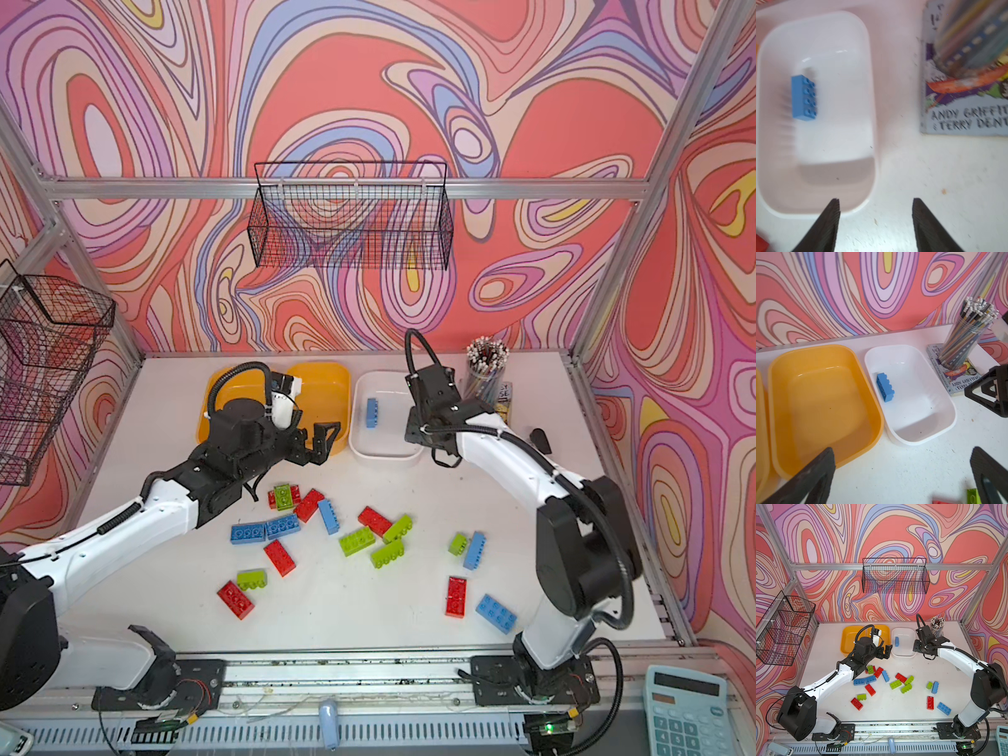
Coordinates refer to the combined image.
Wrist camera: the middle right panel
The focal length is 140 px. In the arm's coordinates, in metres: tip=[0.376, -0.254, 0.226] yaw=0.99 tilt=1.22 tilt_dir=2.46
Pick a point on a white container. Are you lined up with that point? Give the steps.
White container: pixel (918, 441)
Where the gripper would land, going straight down: (871, 492)
Gap right in the picture ≈ 0.068 m
Gap up in the picture ≈ 0.062 m
Picture right, in the arm's axes = (cos(yaw), sin(yaw)) = (cos(0.99), sin(0.99)) = (0.549, 0.836)
Picture up, in the arm's axes = (-sin(yaw), cos(yaw)) = (-0.836, 0.549)
Move = gap right · picture right + gap up · picture up = 0.068 · (0.549, 0.836) + 0.062 · (-0.836, 0.549) = (-0.014, 0.091) m
New position = tip + move = (0.376, -0.254) + (-0.014, 0.091) = (0.362, -0.163) m
Length of the move = √((-0.014)² + 0.091²) = 0.092 m
Lined up (within 0.02 m)? 0.092 ≥ 0.02, so no
